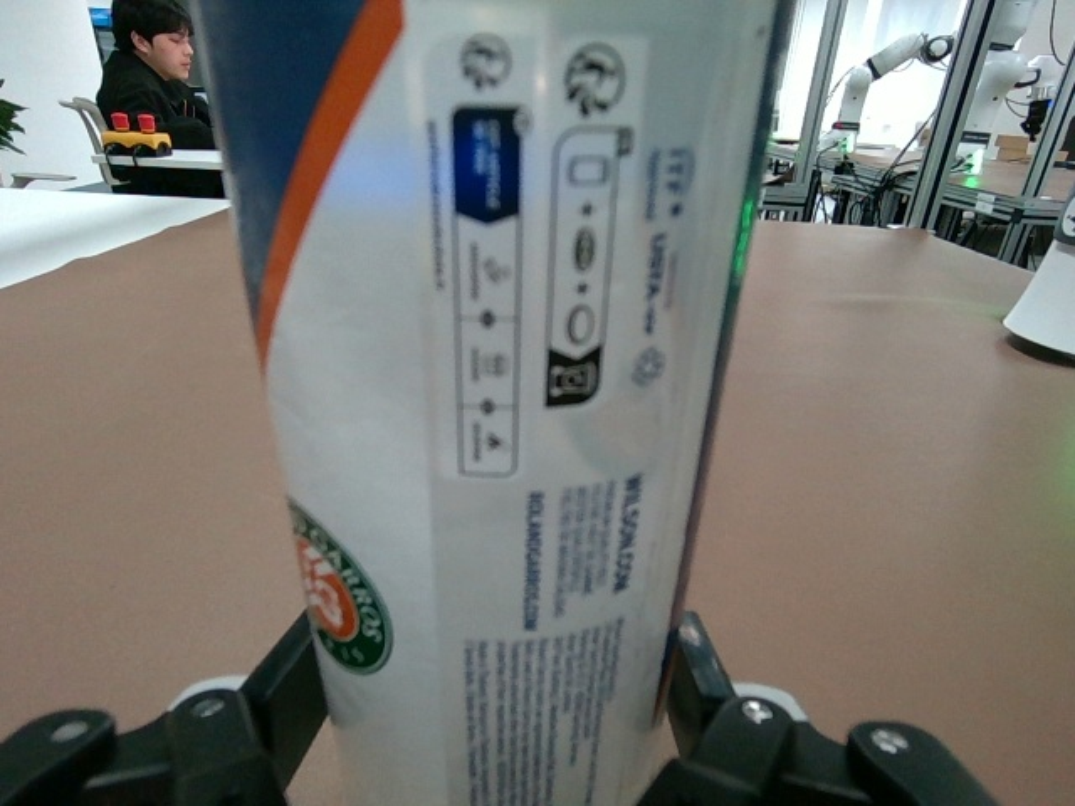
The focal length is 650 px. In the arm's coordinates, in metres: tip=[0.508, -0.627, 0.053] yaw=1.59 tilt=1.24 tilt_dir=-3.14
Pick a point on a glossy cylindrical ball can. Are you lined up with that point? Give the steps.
Glossy cylindrical ball can: pixel (504, 387)
Where the gripper would land if it went straight down: (500, 803)
Offset right in the image ≈ 0.003 m
Offset up in the image ≈ -0.058 m, after correcting for the viewing angle (in raw pixels, the point is above the landing spot)
Image right, in the arm's axes = (cos(yaw), sin(yaw)) = (cos(1.59), sin(1.59)) = (-0.019, 1.000)
Image up, in the arm's axes = (-sin(yaw), cos(yaw)) = (-1.000, -0.019)
Move = offset right × image right + offset up × image up = 0.003 × (-0.019, 1.000) + (-0.058) × (-1.000, -0.019) = (0.058, 0.004) m
New position = tip + move = (0.508, -0.627) + (0.058, 0.004) = (0.566, -0.623) m
Distance to move = √(0.058² + 0.004²) = 0.058 m
Lined up (within 0.02 m)? 0.058 ≥ 0.02, so no
